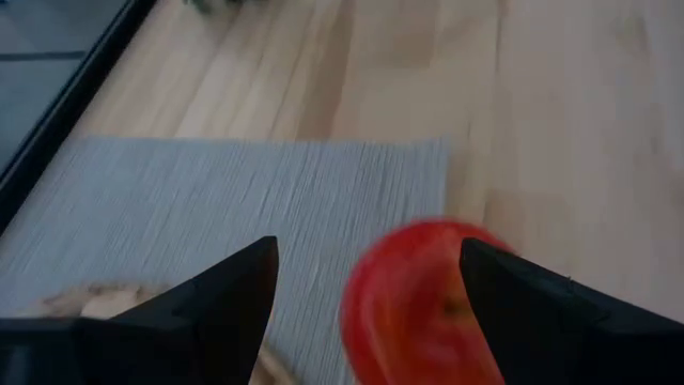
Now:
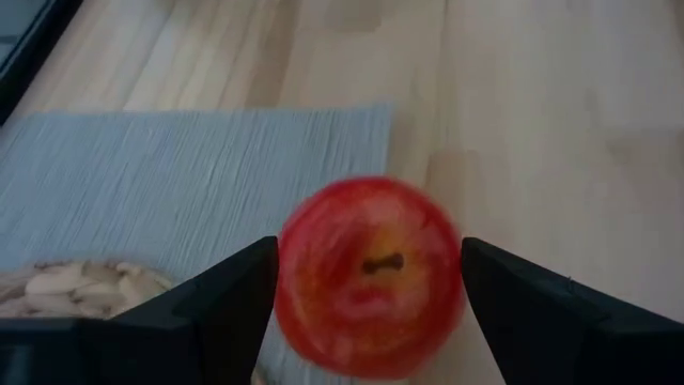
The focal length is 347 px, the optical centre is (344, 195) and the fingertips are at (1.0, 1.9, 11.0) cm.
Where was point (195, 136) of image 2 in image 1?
[245, 166]
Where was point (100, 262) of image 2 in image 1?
[154, 288]
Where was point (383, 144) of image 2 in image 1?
[439, 181]
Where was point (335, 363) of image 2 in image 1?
out of view
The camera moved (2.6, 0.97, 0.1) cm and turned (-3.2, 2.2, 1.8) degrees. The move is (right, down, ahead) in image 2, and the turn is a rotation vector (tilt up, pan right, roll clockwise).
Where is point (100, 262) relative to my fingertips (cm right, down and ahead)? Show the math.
Same point in image 1: (154, 288)
Lens distortion: small
With the camera's turn undone = (154, 288) rotated by (3.2, -2.2, -1.8) degrees = (142, 275)
Shift in x = 142 - 100 = 42 px
Pixels from centre = 142 - 344 = -202 px
Depth = (focal length × move right - pixels from centre × move ahead) / shift = (347 × 2.6 - (-202) × 0.1) / 42 = (902.2 - (-20.2)) / 42 = 922.4 / 42 = 22.0 cm
Right of the camera = (x - centre x) × depth / focal length = (100 - 344) × 22.0 / 347 = -15.5 cm
Down from the camera = (y - centre y) × depth / focal length = (262 - 195) × 22.0 / 347 = 4.2 cm
From the fingertips = (right, down, depth) - fingertips = (-15.5, 4.2, 22.0) - (1.0, 1.9, 11.0) = (-16.5, 2.3, 11.0) cm
Between the fingers? no
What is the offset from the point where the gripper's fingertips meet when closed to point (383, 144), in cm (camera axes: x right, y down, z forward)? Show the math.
Same point in image 1: (439, 181)
Lens distortion: small
With the camera's turn undone = (439, 181) rotated by (3.2, -2.2, -1.8) degrees = (424, 159)
Shift in x = 424 - 383 = 41 px
Pixels from centre = 424 - 344 = 80 px
Depth = (focal length × move right - pixels from centre × move ahead) / shift = (347 × 2.6 - 80 × 0.1) / 41 = (902.2 - 8) / 41 = 894.2 / 41 = 21.8 cm
Right of the camera = (x - centre x) × depth / focal length = (383 - 344) × 21.8 / 347 = 2.5 cm
Down from the camera = (y - centre y) × depth / focal length = (144 - 195) × 21.8 / 347 = -3.2 cm
From the fingertips = (right, down, depth) - fingertips = (2.5, -3.2, 21.8) - (1.0, 1.9, 11.0) = (1.5, -5.1, 10.8) cm
Between the fingers? no
